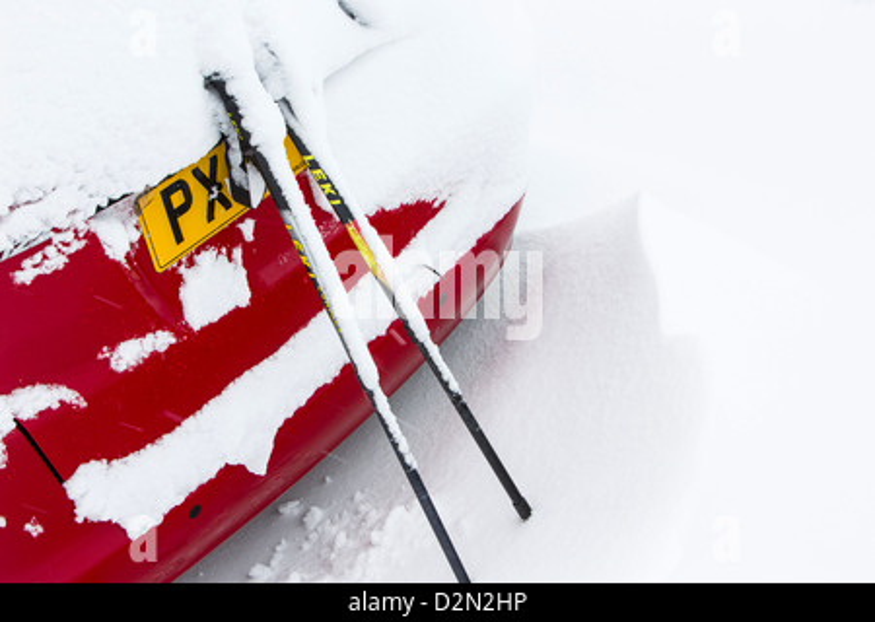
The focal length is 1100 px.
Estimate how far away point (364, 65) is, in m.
1.848
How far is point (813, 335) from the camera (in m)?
1.952
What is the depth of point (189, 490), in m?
1.752
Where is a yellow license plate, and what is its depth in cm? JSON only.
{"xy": [193, 207], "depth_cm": 163.6}
